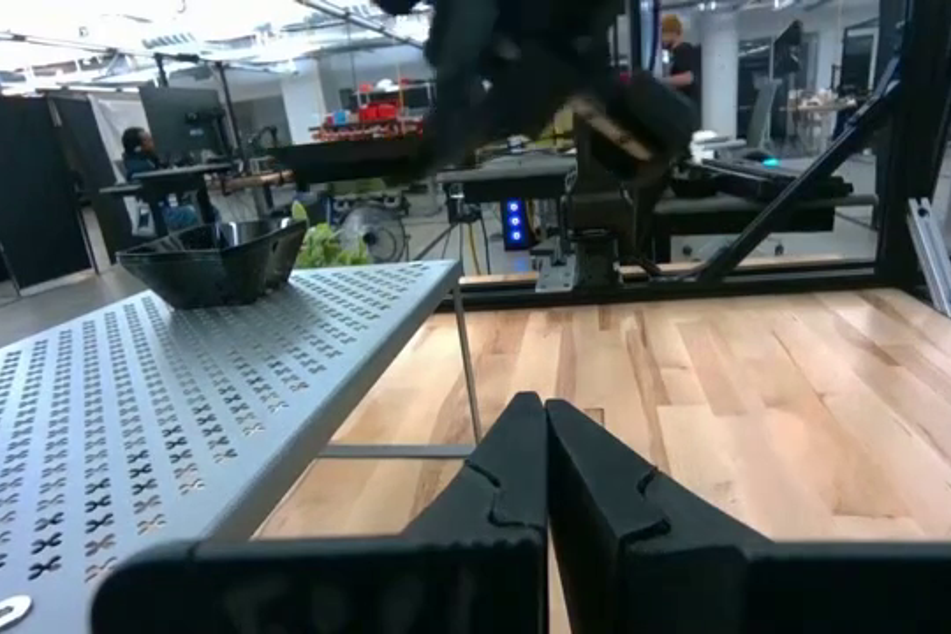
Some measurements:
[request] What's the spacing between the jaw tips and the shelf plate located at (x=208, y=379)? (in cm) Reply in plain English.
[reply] The gap is 17.4 centimeters.
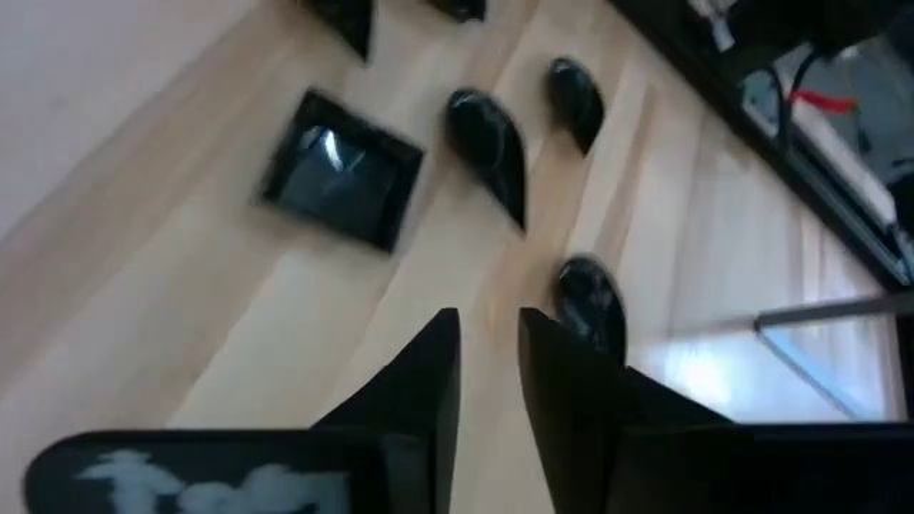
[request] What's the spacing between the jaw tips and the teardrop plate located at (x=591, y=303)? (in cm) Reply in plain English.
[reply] The gap is 17.1 centimeters.
